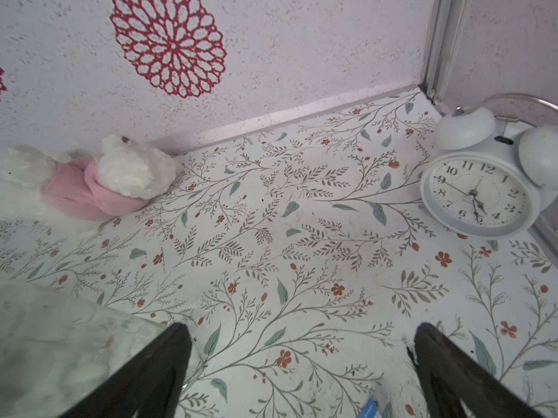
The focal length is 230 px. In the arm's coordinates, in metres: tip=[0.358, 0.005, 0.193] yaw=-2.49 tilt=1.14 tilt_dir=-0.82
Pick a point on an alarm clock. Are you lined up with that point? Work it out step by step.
Alarm clock: pixel (501, 167)
Spot straight below the gripper: (343, 375)
Error right in the image ~ 0.162 m
Error up in the image ~ 0.133 m
Image right, in the arm's axes = (cos(yaw), sin(yaw)) = (cos(-2.49), sin(-2.49)) = (-0.795, -0.606)
Image up, in the arm's axes = (-sin(yaw), cos(yaw)) = (0.606, -0.795)
Move = error right * image right + error up * image up = 0.162 * (-0.795, -0.606) + 0.133 * (0.606, -0.795) = (-0.048, -0.204) m
New position = tip + move = (0.358, 0.005) + (-0.048, -0.204) = (0.310, -0.199) m
Length of the move = sqrt((-0.048)**2 + (-0.204)**2) = 0.210 m
Lined up (within 0.02 m)? 0.210 >= 0.02, so no
